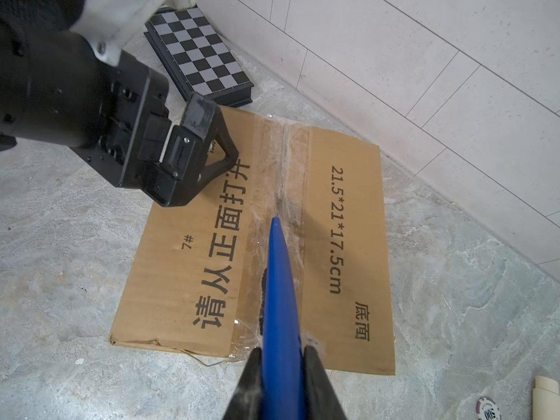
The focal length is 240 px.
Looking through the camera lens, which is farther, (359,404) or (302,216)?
(359,404)

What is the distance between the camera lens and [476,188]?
1.589 feet

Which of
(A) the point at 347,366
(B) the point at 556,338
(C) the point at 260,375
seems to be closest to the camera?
(C) the point at 260,375

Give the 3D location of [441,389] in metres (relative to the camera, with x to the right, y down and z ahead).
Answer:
(0.251, 0.261, 0.349)

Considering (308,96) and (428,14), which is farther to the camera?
(308,96)

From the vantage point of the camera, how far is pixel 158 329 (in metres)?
0.15

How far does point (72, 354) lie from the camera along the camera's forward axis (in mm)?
283

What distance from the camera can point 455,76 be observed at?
396mm

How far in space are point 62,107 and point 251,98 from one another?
437 millimetres

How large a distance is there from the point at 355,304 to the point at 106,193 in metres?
0.40

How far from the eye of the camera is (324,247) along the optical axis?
0.20m

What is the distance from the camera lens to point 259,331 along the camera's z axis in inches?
6.43

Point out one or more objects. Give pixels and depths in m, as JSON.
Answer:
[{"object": "express box", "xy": [158, 254], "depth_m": 0.174}]

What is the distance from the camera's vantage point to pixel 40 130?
11.8 cm

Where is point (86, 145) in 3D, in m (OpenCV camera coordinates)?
(-0.116, -0.036, 0.143)

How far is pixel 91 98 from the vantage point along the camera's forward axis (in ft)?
0.42

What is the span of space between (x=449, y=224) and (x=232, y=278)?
491 millimetres

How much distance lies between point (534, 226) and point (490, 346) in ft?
0.79
